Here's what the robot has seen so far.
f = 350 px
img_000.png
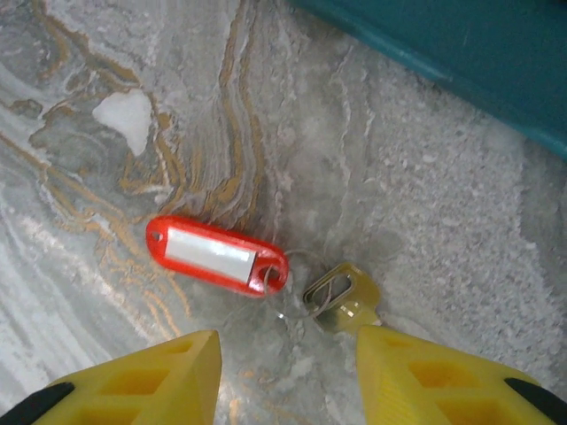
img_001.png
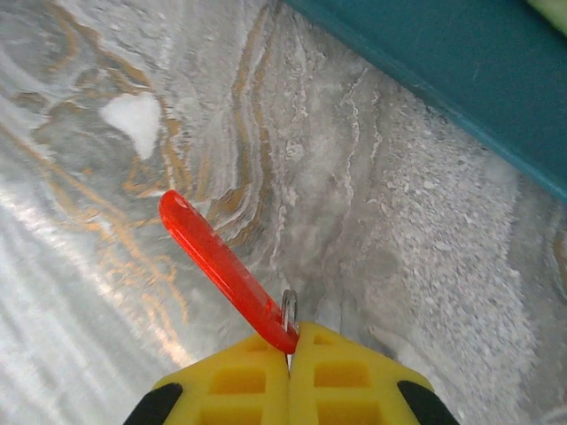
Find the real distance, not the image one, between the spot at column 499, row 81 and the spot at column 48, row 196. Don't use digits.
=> One hundred fifty-five millimetres.
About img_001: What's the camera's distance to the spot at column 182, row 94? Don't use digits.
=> One hundred fourteen millimetres.
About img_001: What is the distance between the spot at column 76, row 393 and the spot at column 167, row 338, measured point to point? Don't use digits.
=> Forty millimetres.
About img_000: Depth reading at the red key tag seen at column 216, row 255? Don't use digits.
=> One hundred thirteen millimetres.
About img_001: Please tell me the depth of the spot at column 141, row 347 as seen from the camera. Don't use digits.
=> One hundred twenty-three millimetres.
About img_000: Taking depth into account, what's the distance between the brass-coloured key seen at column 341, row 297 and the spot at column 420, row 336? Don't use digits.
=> Thirty-two millimetres.
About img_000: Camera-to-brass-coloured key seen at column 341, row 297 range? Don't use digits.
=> One hundred nineteen millimetres.
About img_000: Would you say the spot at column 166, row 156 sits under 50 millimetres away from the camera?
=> No.
